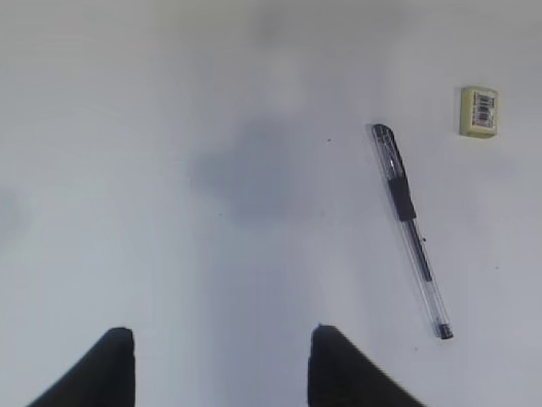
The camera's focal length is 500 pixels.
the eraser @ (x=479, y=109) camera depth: 354 mm
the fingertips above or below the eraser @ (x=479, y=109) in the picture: below
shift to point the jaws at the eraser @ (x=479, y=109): right 181 mm, up 24 mm
